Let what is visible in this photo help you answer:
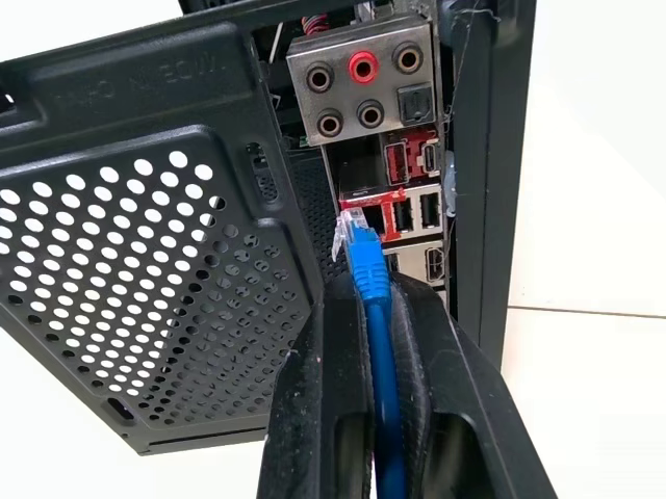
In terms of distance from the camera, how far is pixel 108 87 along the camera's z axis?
4.07 inches

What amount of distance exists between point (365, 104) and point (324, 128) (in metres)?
0.013

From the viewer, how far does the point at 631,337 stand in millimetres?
214

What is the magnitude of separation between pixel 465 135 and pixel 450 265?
49mm

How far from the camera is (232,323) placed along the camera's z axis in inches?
6.26

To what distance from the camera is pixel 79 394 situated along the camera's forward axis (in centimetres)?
18.0

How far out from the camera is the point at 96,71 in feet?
0.329

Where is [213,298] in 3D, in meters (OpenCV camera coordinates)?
(-0.042, 0.018, 0.151)

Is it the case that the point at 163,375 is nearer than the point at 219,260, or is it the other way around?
the point at 219,260

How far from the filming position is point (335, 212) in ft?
0.434

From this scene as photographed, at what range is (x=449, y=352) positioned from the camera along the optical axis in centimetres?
6.6

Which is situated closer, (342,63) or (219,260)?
(342,63)

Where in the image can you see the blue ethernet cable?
(368,273)

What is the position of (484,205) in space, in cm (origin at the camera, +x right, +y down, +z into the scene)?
(5.0, -1.4, 13.0)

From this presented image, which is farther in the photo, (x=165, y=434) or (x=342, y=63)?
(x=165, y=434)

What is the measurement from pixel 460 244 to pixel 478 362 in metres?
0.079

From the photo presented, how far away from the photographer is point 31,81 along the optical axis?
100 millimetres

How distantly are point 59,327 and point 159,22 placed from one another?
0.117 meters
